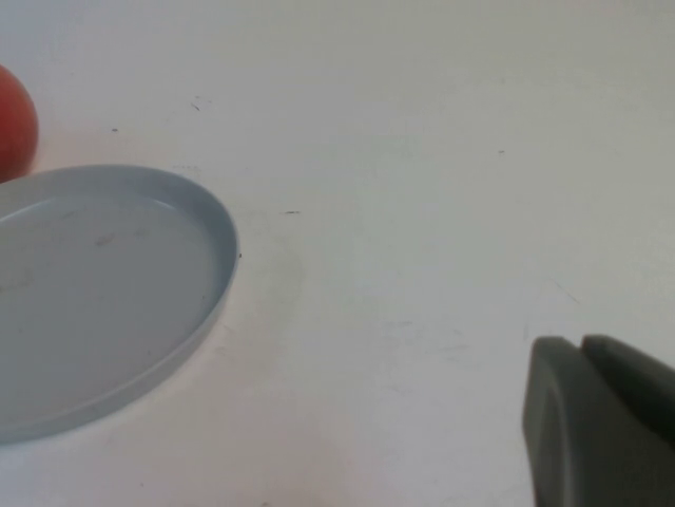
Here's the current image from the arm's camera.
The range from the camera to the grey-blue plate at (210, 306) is 12.1 in.
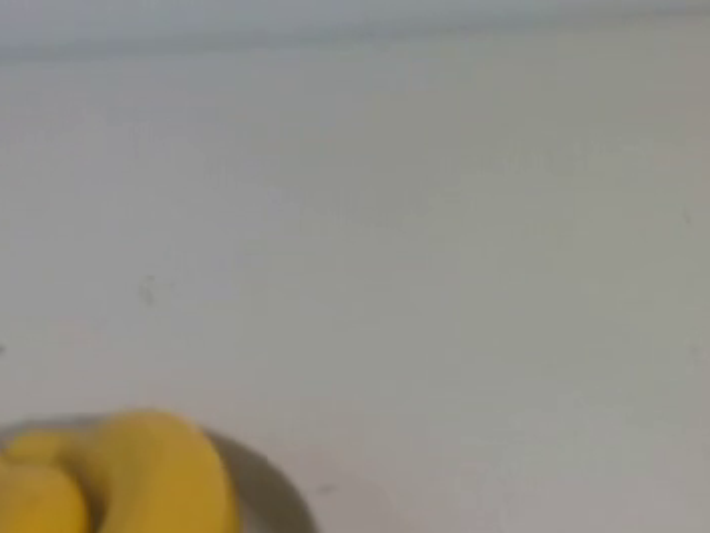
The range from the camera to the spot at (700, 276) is 18.5 in.
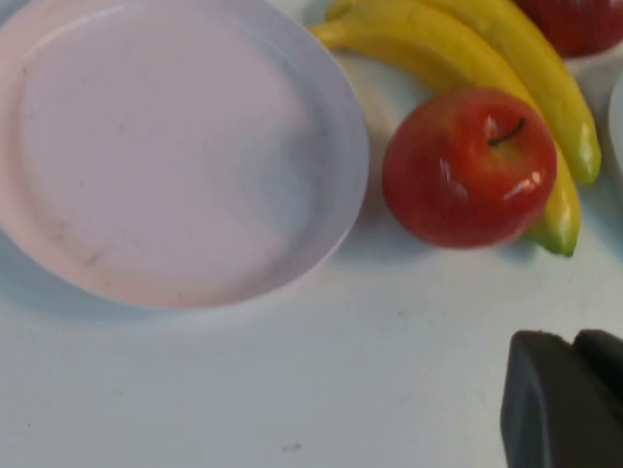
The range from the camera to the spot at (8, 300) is 11.2 in.
